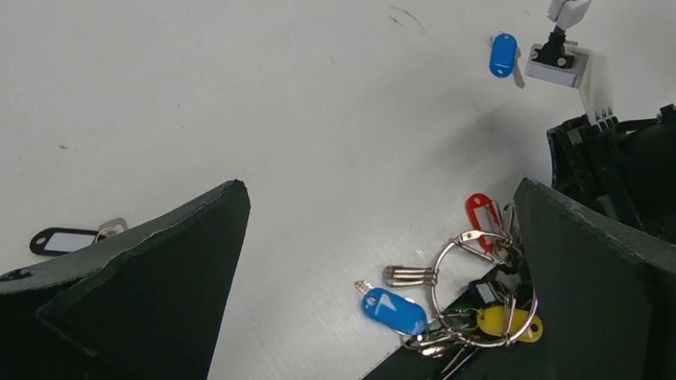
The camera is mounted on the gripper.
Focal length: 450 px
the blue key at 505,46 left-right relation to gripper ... right
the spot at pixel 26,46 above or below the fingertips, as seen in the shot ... above
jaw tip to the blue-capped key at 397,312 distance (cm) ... 20.3
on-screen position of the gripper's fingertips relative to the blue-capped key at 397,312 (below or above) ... above
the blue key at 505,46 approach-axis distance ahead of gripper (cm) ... 26.6
